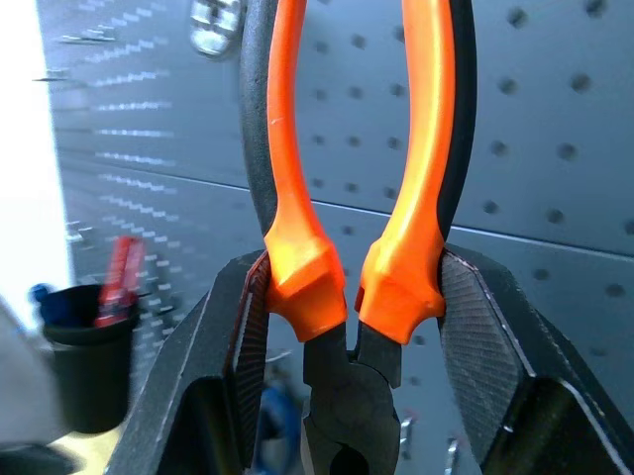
* **point (599,202) compared to point (375,413), nearer:** Point (375,413)
* **depth at the pliers at (404,252):** 86 millimeters
* **nearest pick (point (177,148), point (373,415)):** Point (373,415)
